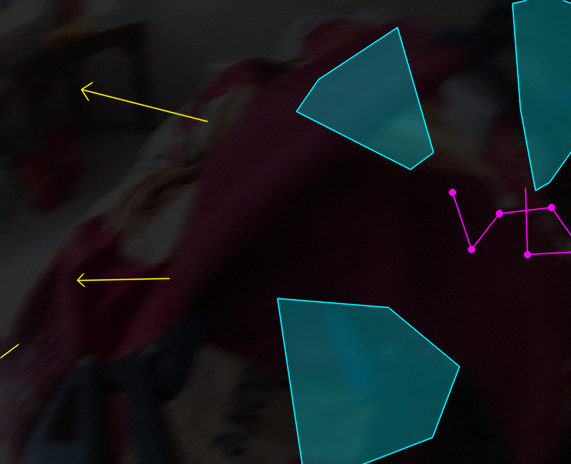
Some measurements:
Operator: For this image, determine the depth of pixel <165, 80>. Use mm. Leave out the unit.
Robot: 1090
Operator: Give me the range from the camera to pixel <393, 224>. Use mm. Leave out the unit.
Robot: 117
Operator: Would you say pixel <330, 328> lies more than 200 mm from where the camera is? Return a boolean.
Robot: False
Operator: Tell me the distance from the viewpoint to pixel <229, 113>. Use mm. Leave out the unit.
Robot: 215
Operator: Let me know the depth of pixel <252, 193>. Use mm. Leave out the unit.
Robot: 88
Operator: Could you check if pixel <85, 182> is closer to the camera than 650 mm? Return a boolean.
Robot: False
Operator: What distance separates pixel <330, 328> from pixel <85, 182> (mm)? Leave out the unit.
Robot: 1462
